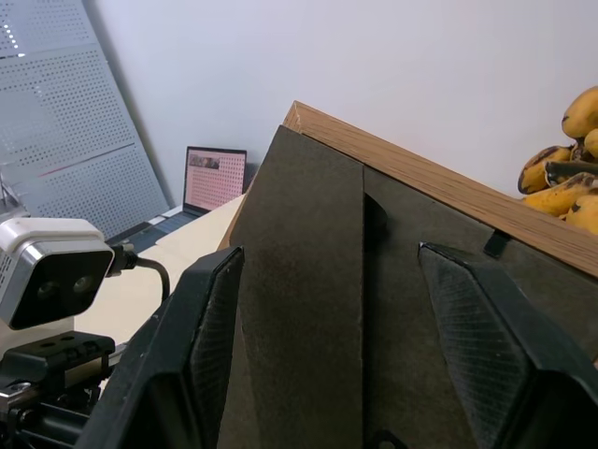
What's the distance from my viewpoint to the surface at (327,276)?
Approximately 4.3 inches.
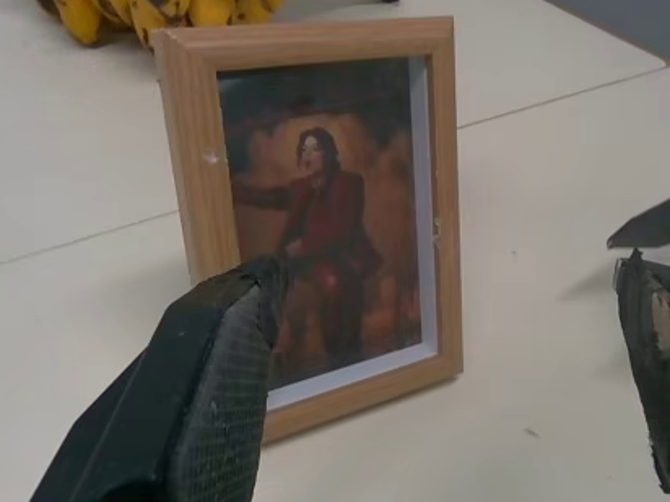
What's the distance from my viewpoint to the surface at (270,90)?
Approximately 9.1 inches.
